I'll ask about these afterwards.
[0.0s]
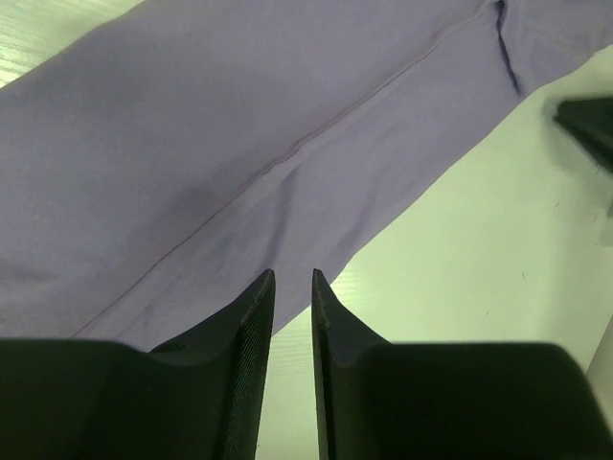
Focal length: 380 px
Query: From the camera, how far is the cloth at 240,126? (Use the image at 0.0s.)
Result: 9.1 inches
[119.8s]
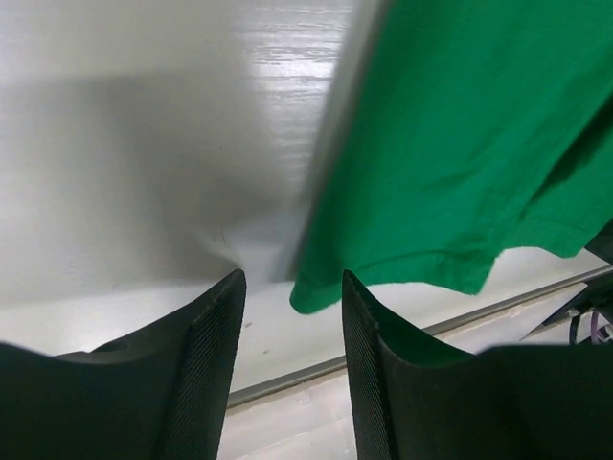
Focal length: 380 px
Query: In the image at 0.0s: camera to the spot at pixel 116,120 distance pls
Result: 7.7 inches
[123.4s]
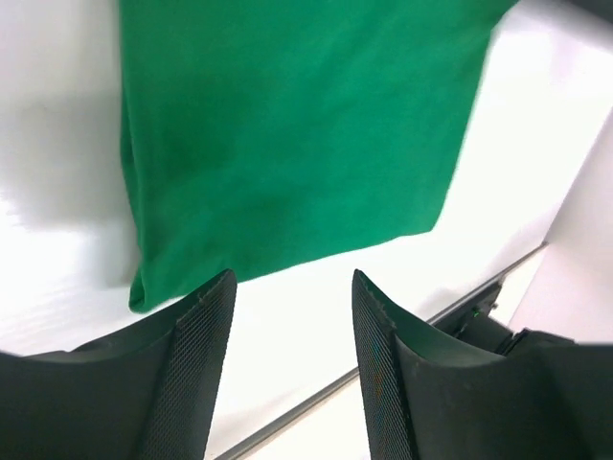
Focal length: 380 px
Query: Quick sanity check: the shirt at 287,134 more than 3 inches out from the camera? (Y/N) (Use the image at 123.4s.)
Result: Y
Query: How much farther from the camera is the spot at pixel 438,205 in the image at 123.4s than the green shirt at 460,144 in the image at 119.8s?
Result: 6.0 inches
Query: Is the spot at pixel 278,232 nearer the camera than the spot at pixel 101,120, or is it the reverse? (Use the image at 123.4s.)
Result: the spot at pixel 101,120
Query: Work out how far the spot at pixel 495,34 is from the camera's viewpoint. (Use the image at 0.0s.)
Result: 12.3 inches
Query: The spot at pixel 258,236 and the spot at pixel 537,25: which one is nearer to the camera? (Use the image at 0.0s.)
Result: the spot at pixel 258,236
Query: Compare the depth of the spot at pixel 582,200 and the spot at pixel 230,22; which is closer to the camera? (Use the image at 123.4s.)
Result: the spot at pixel 230,22
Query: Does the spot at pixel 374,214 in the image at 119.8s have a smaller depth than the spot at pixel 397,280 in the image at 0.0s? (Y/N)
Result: Y
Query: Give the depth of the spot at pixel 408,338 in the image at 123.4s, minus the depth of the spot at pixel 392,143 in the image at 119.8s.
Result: -1.6 inches
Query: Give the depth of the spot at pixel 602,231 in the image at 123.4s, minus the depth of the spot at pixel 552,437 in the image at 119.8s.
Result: 23.8 inches
